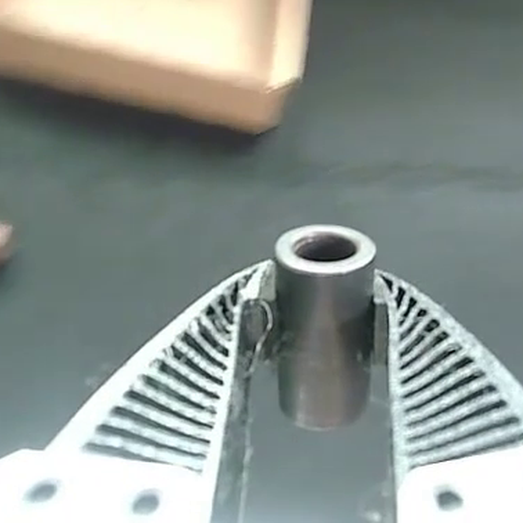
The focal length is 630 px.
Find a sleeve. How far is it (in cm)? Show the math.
Position in the image: (324, 336)
Edge pixels: (325, 226), (325, 429)
Size in the image = 429 - 226 = 203 px
True size ~ 4.2 cm
Depth = focal length * true size / size in the image = 630 * 4.2 / 203 = 13.0 cm
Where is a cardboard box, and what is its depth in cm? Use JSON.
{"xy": [111, 74], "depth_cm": 32.3}
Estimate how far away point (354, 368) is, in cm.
12.6
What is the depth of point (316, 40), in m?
0.406
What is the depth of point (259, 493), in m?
0.254
